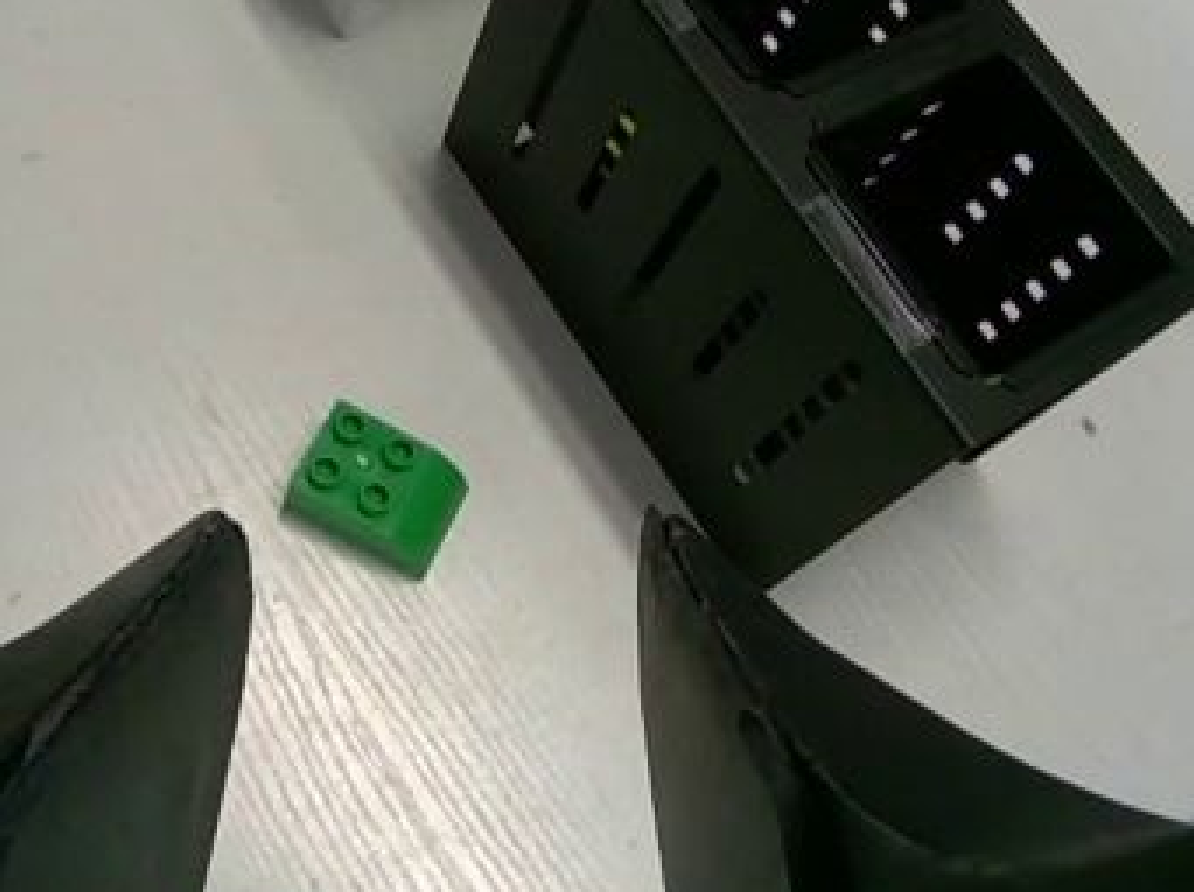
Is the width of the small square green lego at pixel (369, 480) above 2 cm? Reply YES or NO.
YES
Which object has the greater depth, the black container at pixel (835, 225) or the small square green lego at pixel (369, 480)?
small square green lego
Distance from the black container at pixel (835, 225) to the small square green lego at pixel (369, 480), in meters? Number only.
0.15
